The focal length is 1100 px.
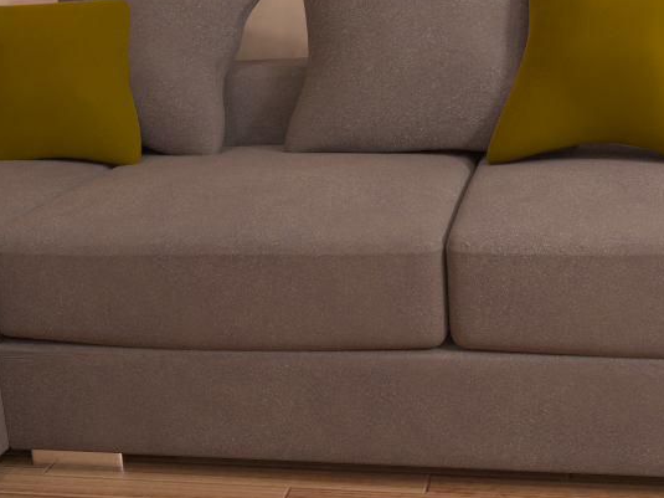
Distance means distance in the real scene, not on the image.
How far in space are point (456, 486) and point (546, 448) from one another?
215 mm

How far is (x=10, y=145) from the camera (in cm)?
300

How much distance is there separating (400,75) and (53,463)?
4.11 feet

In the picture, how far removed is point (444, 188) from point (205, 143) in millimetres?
832

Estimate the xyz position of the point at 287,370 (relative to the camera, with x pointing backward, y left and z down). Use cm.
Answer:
(-228, 9, 25)

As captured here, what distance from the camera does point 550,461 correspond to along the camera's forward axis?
2.21 meters

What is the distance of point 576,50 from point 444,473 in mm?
986

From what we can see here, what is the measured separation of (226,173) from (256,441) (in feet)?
2.17

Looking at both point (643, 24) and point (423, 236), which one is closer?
point (423, 236)

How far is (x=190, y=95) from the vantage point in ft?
9.93

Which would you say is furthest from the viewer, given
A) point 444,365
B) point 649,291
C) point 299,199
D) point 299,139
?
point 299,139

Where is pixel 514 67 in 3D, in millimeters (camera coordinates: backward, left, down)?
(-2714, -451, -448)

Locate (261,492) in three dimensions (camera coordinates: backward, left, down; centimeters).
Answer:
(-233, 15, 51)

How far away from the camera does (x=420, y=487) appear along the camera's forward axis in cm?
230

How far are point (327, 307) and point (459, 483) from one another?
472 mm

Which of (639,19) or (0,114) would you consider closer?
(639,19)

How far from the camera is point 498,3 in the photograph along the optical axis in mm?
2755

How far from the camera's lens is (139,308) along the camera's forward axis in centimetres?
229

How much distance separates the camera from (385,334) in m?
2.20

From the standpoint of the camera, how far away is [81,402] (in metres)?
2.40

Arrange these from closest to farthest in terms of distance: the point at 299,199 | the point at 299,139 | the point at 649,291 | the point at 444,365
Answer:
the point at 649,291
the point at 444,365
the point at 299,199
the point at 299,139

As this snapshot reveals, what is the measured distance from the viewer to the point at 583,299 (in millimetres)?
2090

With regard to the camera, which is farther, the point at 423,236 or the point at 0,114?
the point at 0,114
